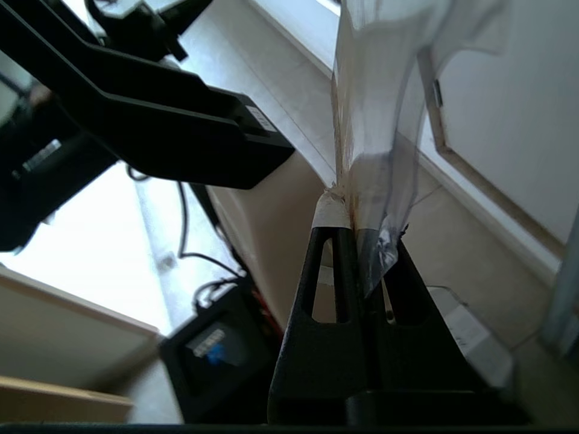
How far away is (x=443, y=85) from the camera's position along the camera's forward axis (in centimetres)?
103.2

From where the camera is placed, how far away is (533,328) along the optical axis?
111.7 cm

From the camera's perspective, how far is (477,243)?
1.321m

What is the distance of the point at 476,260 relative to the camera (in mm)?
1299

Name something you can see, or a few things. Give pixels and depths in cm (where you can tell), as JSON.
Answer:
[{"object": "tiled floor", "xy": [472, 254], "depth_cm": 131.2}, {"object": "sleeve", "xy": [376, 109]}]

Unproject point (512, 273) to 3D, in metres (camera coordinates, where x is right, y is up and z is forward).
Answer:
(0.731, -0.187, 1.222)

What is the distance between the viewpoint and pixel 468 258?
1.313 meters

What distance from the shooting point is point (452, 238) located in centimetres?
137.5

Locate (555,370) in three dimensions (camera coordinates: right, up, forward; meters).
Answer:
(0.749, -0.433, 1.034)

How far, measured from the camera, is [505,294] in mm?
1203

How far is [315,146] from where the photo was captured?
1.951 meters
